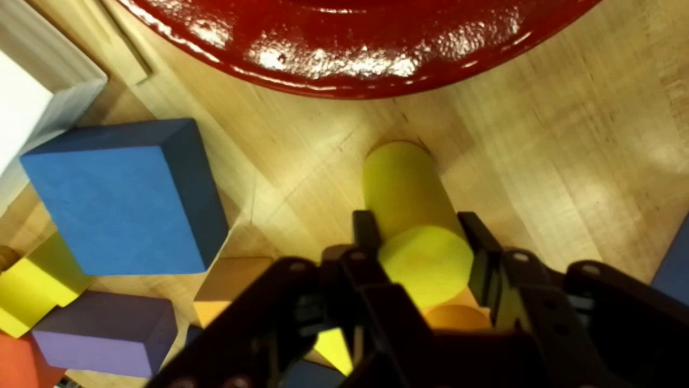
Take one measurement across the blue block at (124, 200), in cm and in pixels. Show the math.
True span ≈ 8.0 cm
Edge pixels: (117, 125), (132, 274)
Apparent span = √((132 − 117)² + (274 − 125)²) = 150 px
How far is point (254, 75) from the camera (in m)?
0.17
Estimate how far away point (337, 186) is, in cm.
21.9
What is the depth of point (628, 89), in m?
0.18
